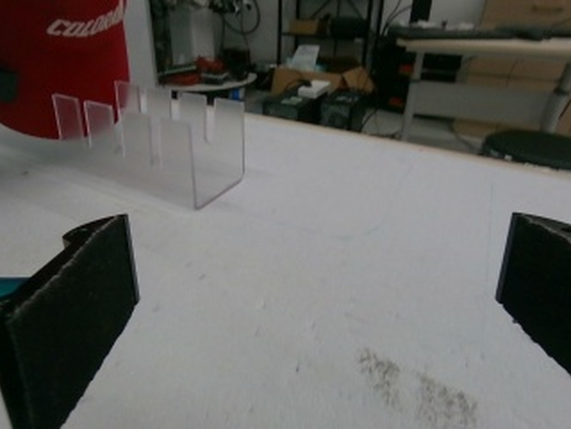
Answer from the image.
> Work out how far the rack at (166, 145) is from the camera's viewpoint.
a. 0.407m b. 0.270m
b
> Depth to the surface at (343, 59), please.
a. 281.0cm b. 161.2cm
a
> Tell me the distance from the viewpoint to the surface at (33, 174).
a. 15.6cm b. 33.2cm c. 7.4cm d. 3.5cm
b
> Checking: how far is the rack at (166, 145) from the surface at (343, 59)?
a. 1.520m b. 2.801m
b
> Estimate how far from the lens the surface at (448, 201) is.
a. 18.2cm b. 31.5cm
b
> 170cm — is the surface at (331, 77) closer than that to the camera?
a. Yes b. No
b
